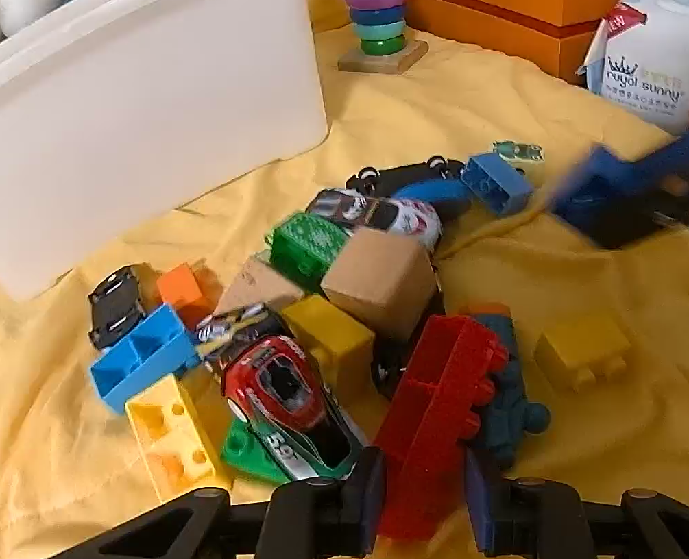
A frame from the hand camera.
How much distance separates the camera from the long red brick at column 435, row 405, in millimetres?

approximately 140 mm

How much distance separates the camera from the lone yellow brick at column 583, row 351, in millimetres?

approximately 173 mm

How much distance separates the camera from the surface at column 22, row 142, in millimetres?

approximately 233 mm

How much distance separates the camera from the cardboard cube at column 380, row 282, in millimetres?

approximately 181 mm

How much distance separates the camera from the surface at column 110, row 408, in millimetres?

approximately 209 mm

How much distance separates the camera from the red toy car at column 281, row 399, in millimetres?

approximately 161 mm

